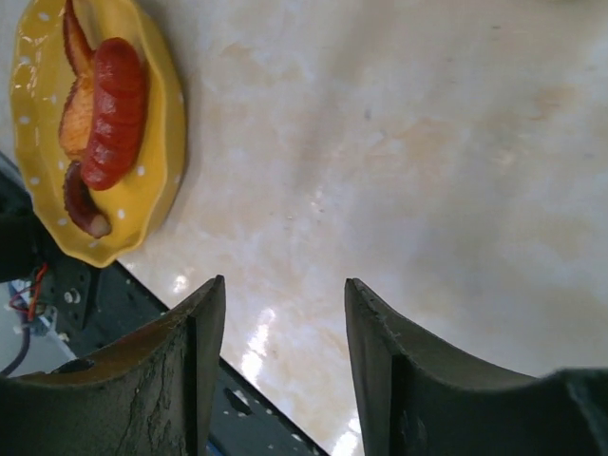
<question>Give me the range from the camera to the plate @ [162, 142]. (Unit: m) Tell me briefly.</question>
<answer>I'd estimate 0.234 m.</answer>
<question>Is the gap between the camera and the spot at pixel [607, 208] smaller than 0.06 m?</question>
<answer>Nope</answer>
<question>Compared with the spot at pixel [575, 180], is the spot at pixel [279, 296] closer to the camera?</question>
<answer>Nope</answer>
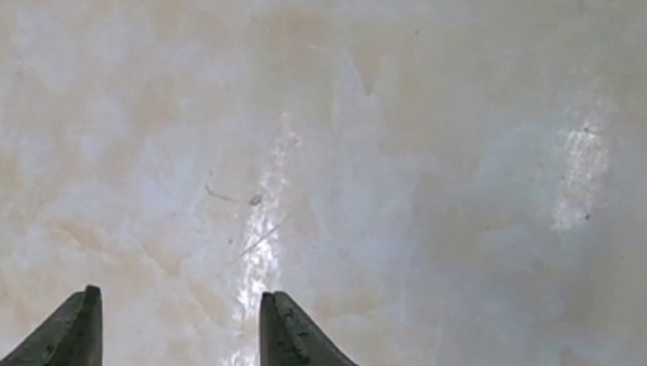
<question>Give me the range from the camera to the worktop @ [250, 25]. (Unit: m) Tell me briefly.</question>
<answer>I'd estimate 0.248 m.</answer>
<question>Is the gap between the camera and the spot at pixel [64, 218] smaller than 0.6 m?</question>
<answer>Yep</answer>
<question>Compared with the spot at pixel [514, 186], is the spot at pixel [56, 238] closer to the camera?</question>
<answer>Nope</answer>
